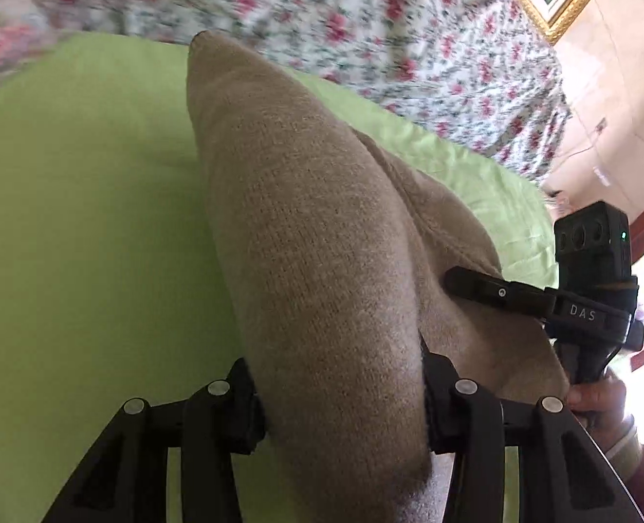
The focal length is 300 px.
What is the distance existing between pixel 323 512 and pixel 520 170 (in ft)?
3.300

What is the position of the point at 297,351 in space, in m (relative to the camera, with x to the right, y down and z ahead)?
(-0.007, 0.025, 0.080)

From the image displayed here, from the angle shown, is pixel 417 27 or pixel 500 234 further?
pixel 500 234

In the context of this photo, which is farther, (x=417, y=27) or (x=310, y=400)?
(x=417, y=27)

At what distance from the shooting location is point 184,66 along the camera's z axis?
0.970ft

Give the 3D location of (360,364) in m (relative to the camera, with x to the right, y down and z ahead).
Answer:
(0.010, 0.027, 0.076)

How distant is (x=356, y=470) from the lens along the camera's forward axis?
6.6cm

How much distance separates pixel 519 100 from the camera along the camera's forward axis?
0.583 metres

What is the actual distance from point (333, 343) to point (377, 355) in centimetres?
1.2

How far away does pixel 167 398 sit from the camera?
15.5cm

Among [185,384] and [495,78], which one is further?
[495,78]

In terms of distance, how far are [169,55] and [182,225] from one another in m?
0.269

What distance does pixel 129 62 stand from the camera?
0.828 feet

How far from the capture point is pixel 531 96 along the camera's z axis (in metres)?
0.585

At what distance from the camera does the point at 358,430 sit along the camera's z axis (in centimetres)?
6.9

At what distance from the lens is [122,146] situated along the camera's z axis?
217 mm

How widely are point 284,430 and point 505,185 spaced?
762mm

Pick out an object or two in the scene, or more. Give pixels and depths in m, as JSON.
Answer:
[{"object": "beige knitted garment", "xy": [309, 266], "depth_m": 0.086}]
